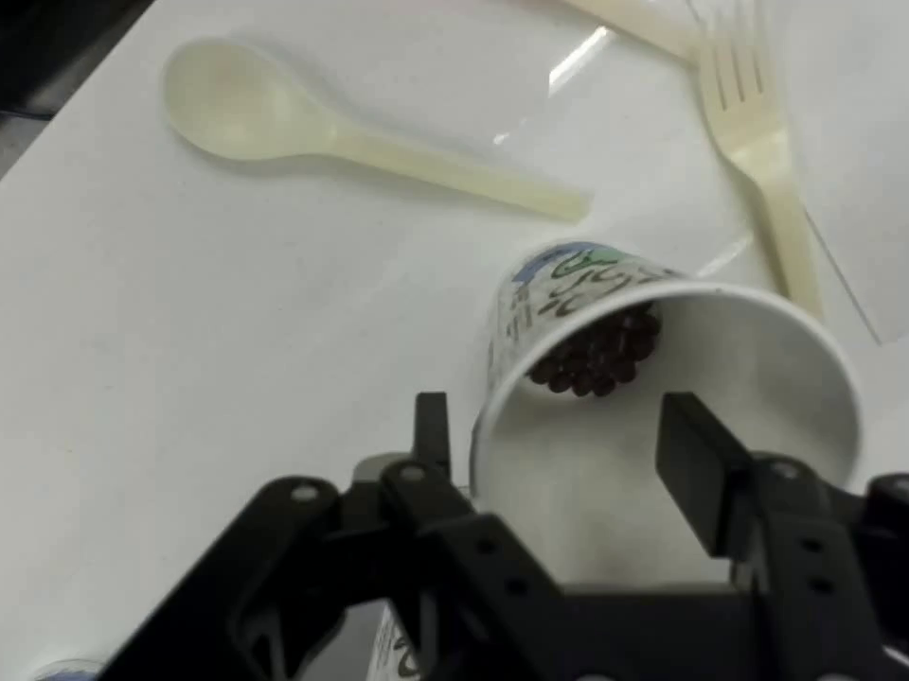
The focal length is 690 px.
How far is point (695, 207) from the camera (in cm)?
25.3
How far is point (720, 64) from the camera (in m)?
0.234
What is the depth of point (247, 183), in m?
0.245
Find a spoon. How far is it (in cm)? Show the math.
Location: (249, 103)
Edge pixels: (163, 81), (588, 200)
Apparent size = √((588 − 163)² + (200 − 81)²) = 441 px
True size ≈ 15.1 cm
Depth = focal length × true size ÷ apparent size = 690 × 15.1 ÷ 441 = 23.6 cm
